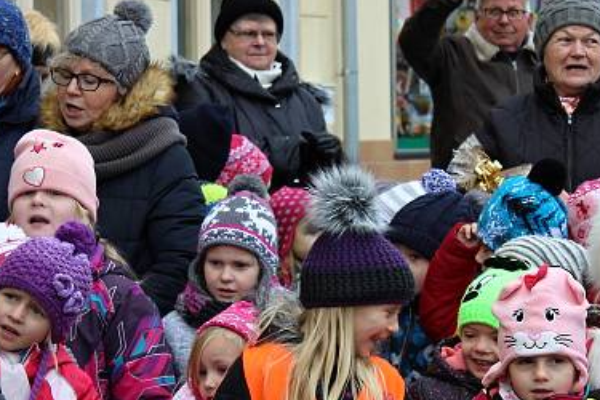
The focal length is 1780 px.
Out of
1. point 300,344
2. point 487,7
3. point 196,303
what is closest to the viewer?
point 300,344

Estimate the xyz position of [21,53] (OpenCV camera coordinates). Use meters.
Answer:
(-0.96, -0.51, 6.25)

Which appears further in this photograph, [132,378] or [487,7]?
[487,7]

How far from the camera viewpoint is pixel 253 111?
7739 millimetres

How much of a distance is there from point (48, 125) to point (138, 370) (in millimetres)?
1297

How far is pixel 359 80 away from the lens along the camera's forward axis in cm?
1538

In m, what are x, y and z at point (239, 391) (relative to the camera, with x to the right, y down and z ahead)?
(-0.16, 0.51, 4.77)

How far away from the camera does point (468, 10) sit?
15.9 m

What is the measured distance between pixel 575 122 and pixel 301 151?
1499 millimetres

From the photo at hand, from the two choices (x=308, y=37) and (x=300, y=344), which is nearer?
(x=300, y=344)

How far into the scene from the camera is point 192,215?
20.5 ft

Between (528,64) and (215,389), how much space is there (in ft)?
11.5

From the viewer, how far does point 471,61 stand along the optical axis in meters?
8.21

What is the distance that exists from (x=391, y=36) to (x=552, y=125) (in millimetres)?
9502

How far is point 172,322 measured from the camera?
5.76 m

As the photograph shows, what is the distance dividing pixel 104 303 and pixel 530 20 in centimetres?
359

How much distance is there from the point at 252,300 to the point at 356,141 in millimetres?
9799

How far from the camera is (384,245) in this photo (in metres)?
4.88

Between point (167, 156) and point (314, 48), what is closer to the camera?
point (167, 156)

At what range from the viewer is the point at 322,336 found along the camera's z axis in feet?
15.7

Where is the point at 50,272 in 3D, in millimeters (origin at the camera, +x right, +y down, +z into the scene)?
(-702, 205, 5047)

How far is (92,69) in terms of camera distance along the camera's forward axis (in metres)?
6.31

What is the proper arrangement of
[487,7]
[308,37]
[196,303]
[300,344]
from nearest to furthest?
[300,344] → [196,303] → [487,7] → [308,37]
